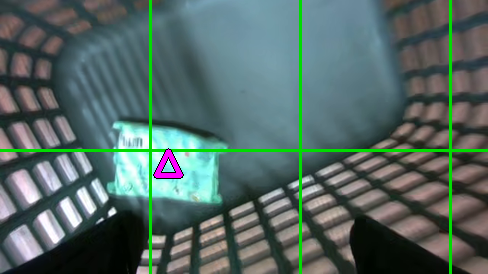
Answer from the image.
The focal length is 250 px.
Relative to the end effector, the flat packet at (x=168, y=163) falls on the left.
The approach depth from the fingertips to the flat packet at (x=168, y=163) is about 14.9 centimeters.
